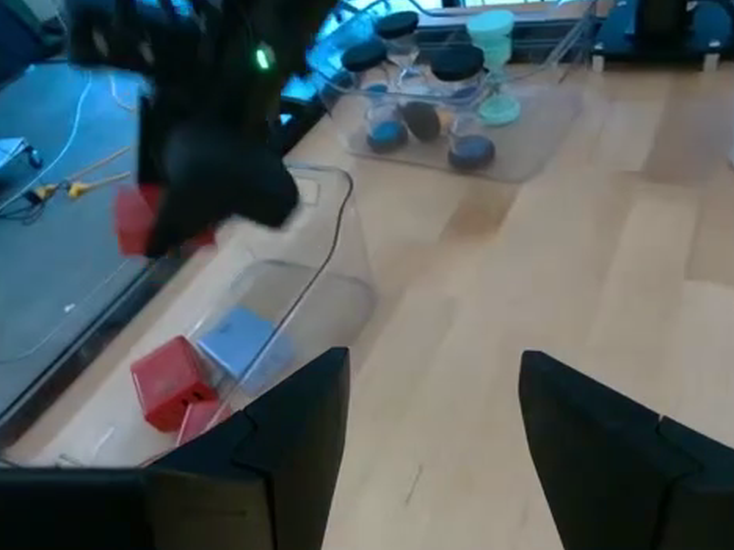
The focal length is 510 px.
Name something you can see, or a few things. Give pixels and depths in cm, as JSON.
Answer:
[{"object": "lavender-blue cube", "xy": [236, 340], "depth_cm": 38.3}]

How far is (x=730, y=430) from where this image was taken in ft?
0.880

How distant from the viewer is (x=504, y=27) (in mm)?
462

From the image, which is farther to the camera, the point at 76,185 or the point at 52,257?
the point at 76,185

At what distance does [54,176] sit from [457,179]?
323.5 centimetres

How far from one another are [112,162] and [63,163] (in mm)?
406

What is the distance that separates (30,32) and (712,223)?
5.688 metres

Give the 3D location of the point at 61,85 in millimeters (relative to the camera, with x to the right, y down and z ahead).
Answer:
(-2481, -1545, 4216)

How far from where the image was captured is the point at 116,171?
2.875 meters

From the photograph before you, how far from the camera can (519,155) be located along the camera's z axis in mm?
488

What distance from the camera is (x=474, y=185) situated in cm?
47.8

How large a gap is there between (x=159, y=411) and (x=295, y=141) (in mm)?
375

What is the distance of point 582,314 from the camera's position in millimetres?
347

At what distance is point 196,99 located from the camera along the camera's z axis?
27.5cm

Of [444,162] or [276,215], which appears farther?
[444,162]

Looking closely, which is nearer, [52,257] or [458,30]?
[458,30]

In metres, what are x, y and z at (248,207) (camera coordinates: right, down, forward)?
(-0.057, -0.033, 0.250)

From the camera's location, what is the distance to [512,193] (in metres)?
0.454
